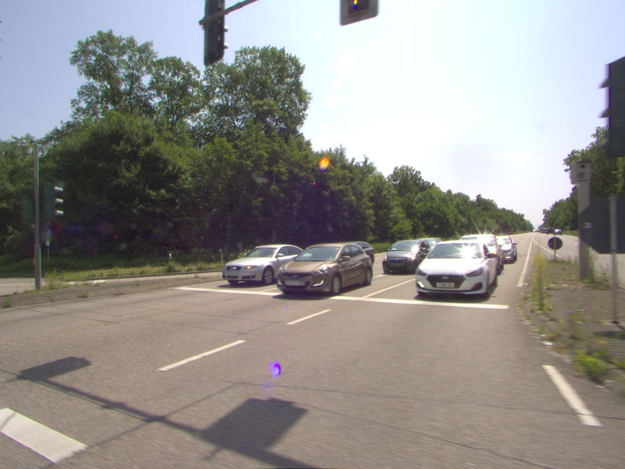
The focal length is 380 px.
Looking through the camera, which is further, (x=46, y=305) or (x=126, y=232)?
(x=126, y=232)

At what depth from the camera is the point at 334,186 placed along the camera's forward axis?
3339cm

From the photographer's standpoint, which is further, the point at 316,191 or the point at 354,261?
the point at 316,191

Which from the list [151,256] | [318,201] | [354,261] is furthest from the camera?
[318,201]

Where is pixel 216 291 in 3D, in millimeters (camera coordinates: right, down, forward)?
(-3180, 1811, 12572)

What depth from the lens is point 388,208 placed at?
164 feet

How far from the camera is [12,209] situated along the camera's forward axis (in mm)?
30153

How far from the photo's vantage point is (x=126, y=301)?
1064cm

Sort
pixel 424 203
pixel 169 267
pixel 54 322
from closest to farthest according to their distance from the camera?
pixel 54 322 → pixel 169 267 → pixel 424 203

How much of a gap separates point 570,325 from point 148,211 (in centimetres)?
2636

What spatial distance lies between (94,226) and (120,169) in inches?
170

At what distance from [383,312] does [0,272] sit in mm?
26088

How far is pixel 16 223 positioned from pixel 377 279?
32.9 meters

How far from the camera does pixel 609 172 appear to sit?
183 feet

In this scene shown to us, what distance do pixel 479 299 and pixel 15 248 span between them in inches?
1176

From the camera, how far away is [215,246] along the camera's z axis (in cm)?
3053

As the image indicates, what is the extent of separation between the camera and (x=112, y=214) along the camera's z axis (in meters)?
26.9

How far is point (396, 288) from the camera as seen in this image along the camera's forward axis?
40.2 feet

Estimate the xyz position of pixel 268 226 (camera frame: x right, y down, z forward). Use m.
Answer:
(-3.59, -0.60, 31.28)

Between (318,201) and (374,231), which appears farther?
(374,231)

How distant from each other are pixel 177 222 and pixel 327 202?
12.5 m

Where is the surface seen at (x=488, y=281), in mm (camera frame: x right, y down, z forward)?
(4377, 1130, 9729)

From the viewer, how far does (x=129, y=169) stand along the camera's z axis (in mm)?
27976
